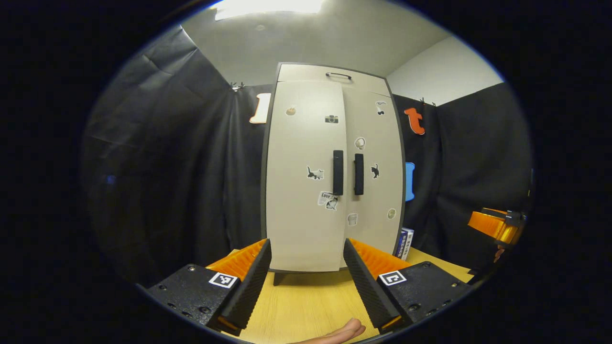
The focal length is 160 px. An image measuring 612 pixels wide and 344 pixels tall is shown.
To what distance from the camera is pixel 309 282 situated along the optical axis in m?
0.50

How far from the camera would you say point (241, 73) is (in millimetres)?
1047

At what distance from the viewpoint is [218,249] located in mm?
807

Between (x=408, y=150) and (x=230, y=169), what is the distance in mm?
1280

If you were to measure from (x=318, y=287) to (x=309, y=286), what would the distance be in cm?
3.9

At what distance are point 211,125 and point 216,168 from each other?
31.3cm

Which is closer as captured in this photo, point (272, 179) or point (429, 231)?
point (272, 179)

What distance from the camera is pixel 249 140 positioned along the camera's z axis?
3.255ft

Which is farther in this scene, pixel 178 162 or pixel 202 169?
pixel 202 169

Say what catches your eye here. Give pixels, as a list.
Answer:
- shoe cabinet (335, 167)
- small box (405, 242)
- wooden table (306, 301)

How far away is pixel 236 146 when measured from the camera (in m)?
0.97

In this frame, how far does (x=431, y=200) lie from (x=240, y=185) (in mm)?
1438

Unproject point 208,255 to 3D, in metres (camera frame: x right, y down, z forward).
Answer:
(-0.608, 0.589, 0.682)

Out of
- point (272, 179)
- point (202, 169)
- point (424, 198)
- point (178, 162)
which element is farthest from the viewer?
point (424, 198)

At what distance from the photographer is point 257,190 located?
986mm

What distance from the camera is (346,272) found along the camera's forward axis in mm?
552

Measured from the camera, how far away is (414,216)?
876 mm

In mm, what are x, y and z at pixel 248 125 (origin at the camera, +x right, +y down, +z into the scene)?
(-406, -393, 996)
